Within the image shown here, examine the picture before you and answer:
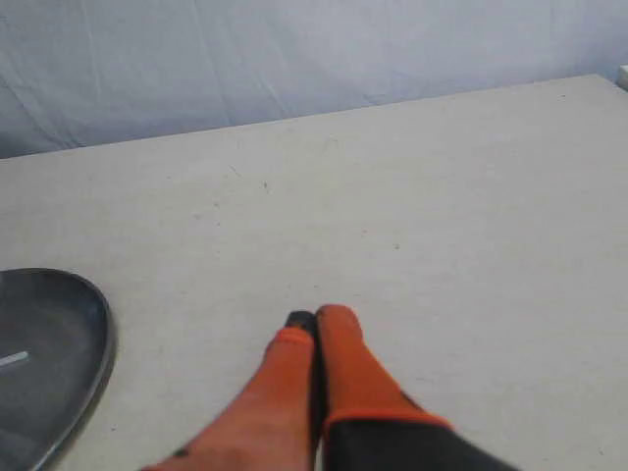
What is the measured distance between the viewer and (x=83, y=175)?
59.8 cm

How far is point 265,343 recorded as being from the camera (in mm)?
357

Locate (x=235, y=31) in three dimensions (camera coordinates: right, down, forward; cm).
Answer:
(-10.1, -23.2, 63.2)

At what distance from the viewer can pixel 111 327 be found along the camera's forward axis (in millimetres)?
376

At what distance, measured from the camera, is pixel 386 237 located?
17.34 inches

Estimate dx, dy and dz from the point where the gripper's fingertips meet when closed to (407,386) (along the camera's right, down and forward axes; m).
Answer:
(0.060, 0.081, 0.196)

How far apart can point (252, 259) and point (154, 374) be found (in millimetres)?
129

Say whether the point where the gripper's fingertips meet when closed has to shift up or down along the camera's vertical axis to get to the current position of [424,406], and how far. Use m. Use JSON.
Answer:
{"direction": "down", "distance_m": 0.089}

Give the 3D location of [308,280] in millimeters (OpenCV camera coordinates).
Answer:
(-4, 59, 407)

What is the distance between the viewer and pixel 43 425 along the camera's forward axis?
1.039 feet

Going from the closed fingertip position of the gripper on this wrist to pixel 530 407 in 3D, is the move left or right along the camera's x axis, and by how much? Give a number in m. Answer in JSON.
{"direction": "right", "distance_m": 0.131}

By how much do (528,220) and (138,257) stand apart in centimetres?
35.9

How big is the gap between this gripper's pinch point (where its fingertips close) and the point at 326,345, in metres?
0.023

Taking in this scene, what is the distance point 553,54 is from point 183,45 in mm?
498

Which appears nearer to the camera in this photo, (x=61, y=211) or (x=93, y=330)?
(x=93, y=330)

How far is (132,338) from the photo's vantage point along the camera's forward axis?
37.5 centimetres

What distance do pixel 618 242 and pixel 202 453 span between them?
0.434 m

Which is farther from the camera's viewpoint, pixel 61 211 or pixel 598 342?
pixel 61 211

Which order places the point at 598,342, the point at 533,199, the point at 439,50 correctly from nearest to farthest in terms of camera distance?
the point at 598,342 < the point at 533,199 < the point at 439,50

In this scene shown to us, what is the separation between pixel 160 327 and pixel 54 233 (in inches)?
7.92

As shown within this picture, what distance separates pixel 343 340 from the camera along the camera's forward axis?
99mm

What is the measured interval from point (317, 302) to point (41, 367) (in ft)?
0.681

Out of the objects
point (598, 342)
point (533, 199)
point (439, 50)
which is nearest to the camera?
point (598, 342)

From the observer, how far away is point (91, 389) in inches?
12.85

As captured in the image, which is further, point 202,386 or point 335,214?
point 335,214

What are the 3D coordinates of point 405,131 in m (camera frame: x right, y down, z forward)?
(0.115, -0.097, 0.602)

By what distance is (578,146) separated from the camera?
1.744 ft
